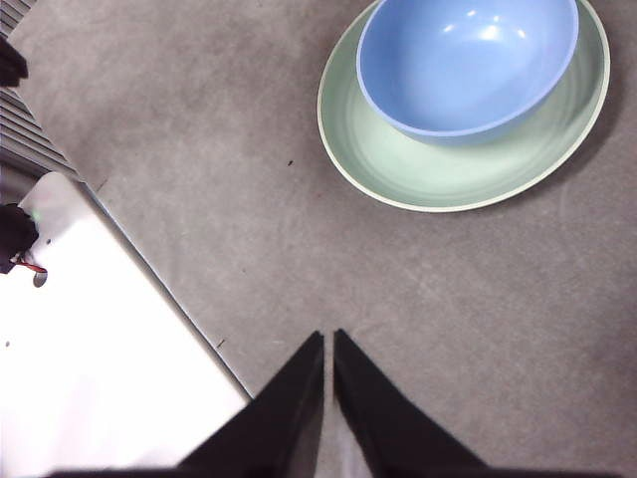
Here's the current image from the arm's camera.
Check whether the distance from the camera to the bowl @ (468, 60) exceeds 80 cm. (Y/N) N
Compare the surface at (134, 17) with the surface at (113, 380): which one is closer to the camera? The surface at (113, 380)
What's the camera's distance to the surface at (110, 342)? Around 39.1 cm
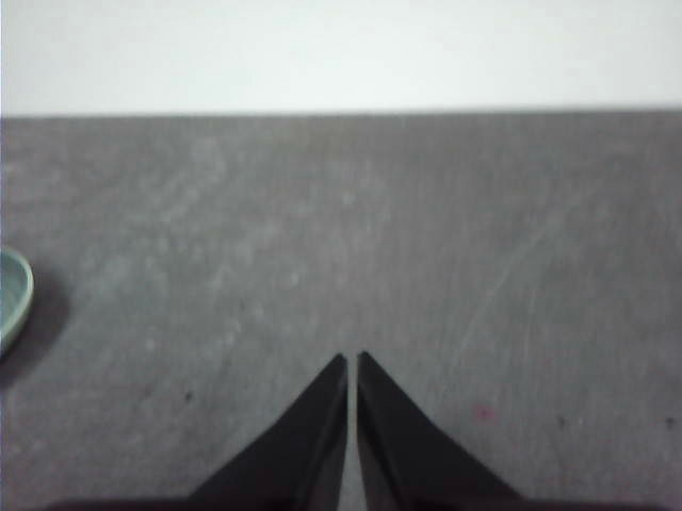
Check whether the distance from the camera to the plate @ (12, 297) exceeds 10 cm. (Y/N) Y
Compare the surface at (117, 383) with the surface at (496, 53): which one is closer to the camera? The surface at (117, 383)
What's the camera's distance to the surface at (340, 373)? Around 10.8 cm
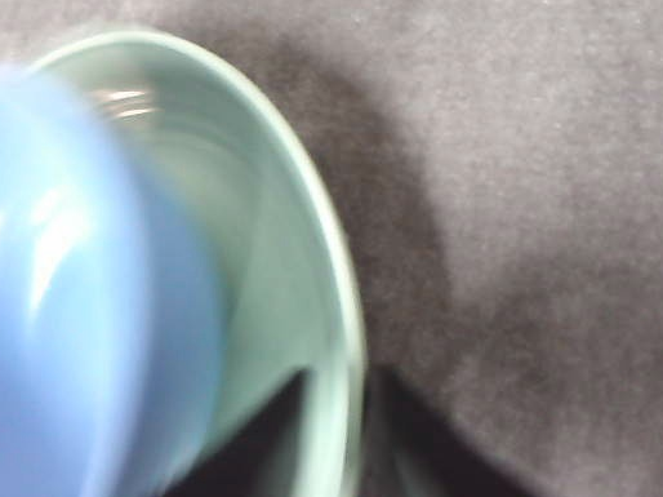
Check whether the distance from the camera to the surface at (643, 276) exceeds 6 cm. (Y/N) Y
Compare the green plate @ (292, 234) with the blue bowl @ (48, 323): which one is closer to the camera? The green plate
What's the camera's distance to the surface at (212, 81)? Around 14.8 cm
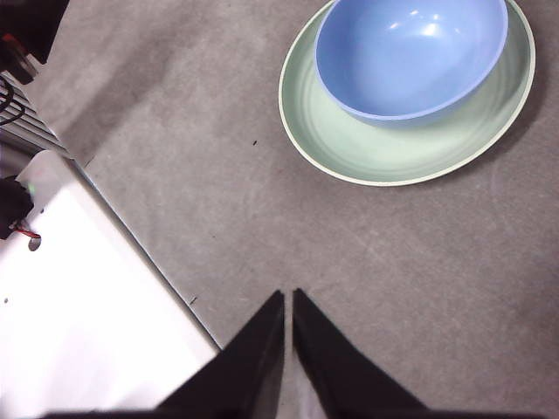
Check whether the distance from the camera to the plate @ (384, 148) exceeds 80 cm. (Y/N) N
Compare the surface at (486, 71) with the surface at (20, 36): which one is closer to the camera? The surface at (486, 71)
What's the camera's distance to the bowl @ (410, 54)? Around 34.0 cm
